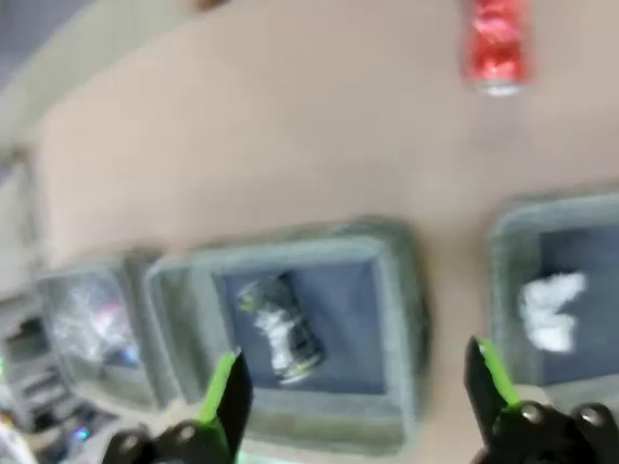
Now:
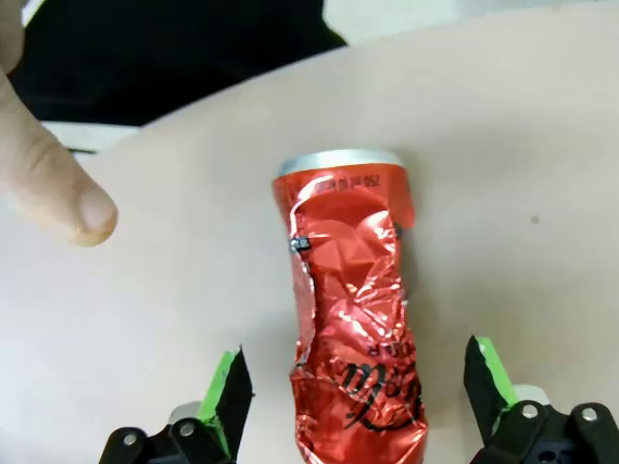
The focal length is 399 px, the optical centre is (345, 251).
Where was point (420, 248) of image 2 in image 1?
[532, 7]
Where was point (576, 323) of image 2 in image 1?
[604, 47]
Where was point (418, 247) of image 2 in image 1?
[531, 6]
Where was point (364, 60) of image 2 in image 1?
out of view
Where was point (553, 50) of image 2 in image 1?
out of view
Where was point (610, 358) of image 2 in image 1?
out of view
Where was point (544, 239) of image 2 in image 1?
[585, 10]
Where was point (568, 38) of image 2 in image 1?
out of view
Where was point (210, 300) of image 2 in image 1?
[426, 27]
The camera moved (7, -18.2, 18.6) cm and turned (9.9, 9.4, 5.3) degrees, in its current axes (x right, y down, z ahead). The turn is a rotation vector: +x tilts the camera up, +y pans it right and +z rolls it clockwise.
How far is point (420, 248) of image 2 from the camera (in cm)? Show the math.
Match in image 1: (532, 7)
Lens distortion: too large to triangulate
Depth by eye ≈ 16.4 cm
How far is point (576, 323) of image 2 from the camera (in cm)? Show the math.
Match in image 1: (604, 47)
Lens distortion: too large to triangulate
Depth by eye ≈ 14.9 cm
